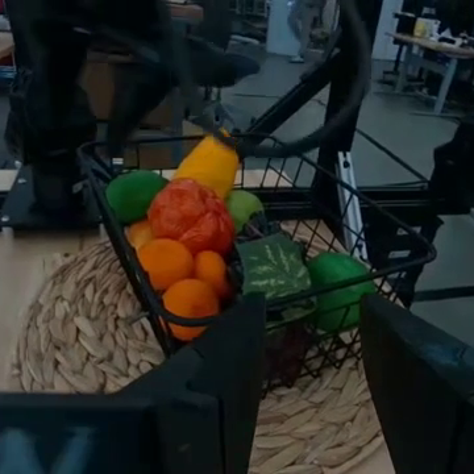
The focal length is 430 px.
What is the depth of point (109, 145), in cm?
30.8
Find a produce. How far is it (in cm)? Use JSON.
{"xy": [190, 219], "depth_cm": 34.0}
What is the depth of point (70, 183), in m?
0.52
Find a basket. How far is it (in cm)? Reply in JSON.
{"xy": [321, 212], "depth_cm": 64.3}
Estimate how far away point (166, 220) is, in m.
0.34
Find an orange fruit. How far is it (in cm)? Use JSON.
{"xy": [166, 258], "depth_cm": 32.2}
